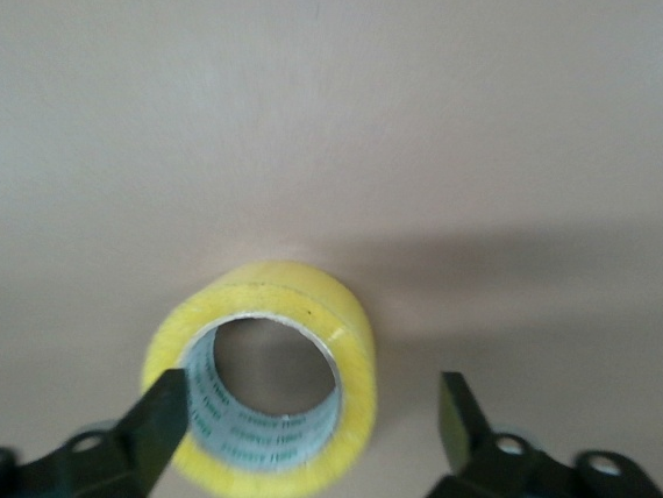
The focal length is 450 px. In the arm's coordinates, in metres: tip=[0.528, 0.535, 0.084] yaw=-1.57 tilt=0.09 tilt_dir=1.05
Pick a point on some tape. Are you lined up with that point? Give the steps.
Tape: pixel (337, 331)
Going straight down, the gripper lands at: (328, 351)
Offset right in the picture ≈ 0.004 m
Offset up in the picture ≈ 0.009 m
Picture right, in the arm's axes = (cos(yaw), sin(yaw)) = (cos(-1.57), sin(-1.57)) = (0.001, -1.000)
Picture up, in the arm's axes = (-sin(yaw), cos(yaw)) = (1.000, 0.001)
Move = offset right × picture right + offset up × picture up = 0.004 × (0.001, -1.000) + 0.009 × (1.000, 0.001) = (0.009, -0.004) m
Target = tip + move = (0.528, 0.535) + (0.009, -0.004) = (0.537, 0.531) m
Length of the move = √(0.009² + (-0.004)²) = 0.010 m
Lined up (within 0.02 m)? 0.010 < 0.02, so yes
